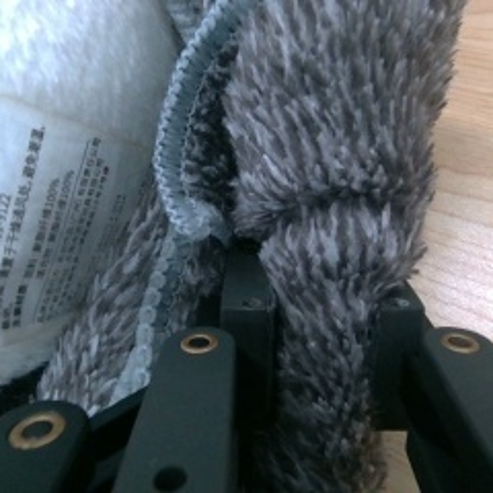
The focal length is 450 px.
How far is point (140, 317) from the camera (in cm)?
9.6
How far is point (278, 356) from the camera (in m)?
0.079
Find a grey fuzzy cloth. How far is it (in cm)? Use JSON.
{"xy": [307, 97], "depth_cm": 7.6}
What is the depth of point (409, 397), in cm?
7.5
